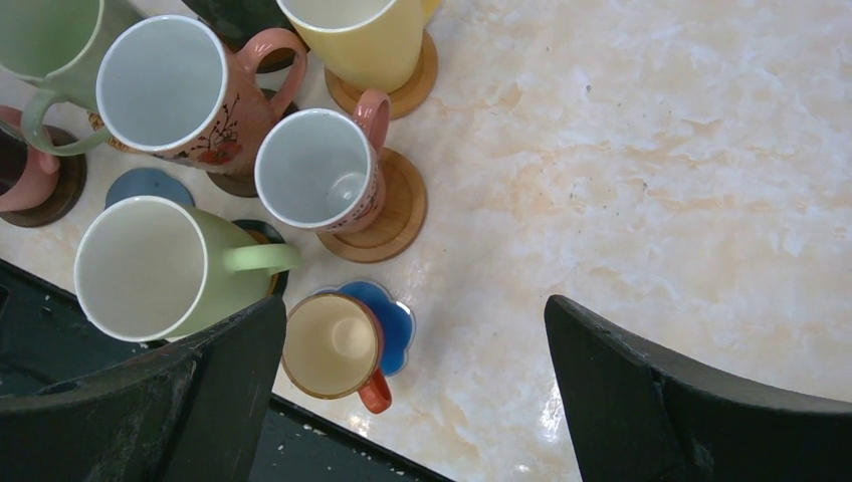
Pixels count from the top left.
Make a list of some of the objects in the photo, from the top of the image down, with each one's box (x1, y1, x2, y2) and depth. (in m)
- light green mug: [0, 0, 143, 156]; 0.320 m
- yellow mug: [277, 0, 441, 92]; 0.250 m
- dark brown coaster: [198, 6, 310, 74]; 0.348 m
- pink mug: [95, 15, 307, 175]; 0.277 m
- round wooden coaster: [325, 30, 438, 119]; 0.333 m
- dark brown coaster: [208, 88, 299, 198]; 0.345 m
- pink mug: [254, 89, 390, 233]; 0.294 m
- pink mug: [0, 105, 59, 212]; 0.337 m
- dark brown coaster: [0, 127, 87, 228]; 0.362 m
- round wooden coaster: [318, 148, 428, 263]; 0.322 m
- blue coaster: [104, 168, 194, 209]; 0.358 m
- light green mug: [74, 196, 300, 341]; 0.273 m
- dark brown coaster: [233, 220, 289, 296]; 0.341 m
- black tray: [0, 259, 449, 482]; 0.352 m
- blue coaster: [317, 280, 415, 377]; 0.320 m
- brown mug: [281, 293, 392, 414]; 0.291 m

